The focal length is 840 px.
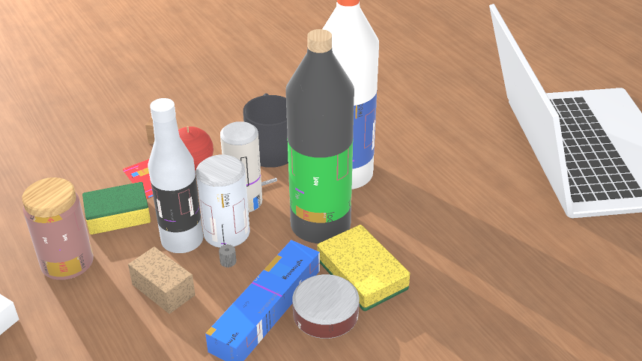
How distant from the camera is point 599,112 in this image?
1.418 meters

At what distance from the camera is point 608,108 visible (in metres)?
1.428

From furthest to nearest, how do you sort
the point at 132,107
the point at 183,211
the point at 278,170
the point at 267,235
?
the point at 132,107
the point at 278,170
the point at 267,235
the point at 183,211

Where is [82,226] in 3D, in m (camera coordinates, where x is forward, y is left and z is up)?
(1.112, 0.315, -0.061)

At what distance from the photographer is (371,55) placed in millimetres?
1149

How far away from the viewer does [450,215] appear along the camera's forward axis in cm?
124.0

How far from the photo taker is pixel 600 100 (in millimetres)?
1446

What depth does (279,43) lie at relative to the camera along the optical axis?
63.76 inches

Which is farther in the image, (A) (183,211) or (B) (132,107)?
(B) (132,107)

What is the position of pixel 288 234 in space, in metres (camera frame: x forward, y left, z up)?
(1.210, 0.046, -0.078)

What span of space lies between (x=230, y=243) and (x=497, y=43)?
556 mm

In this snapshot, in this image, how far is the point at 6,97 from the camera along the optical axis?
4.854 ft

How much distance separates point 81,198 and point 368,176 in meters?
0.435

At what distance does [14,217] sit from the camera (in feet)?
4.067

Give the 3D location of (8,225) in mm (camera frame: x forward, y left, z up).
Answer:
(1226, 453, -66)

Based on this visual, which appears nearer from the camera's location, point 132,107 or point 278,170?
point 278,170

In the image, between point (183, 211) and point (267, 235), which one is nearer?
point (183, 211)

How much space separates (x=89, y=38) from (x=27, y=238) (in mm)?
559

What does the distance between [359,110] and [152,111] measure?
30.1 cm

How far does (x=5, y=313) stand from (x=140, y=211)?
9.29 inches

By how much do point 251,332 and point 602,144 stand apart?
0.672 meters

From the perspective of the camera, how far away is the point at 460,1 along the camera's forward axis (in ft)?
5.733

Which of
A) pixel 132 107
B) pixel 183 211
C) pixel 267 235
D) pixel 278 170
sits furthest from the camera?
pixel 132 107
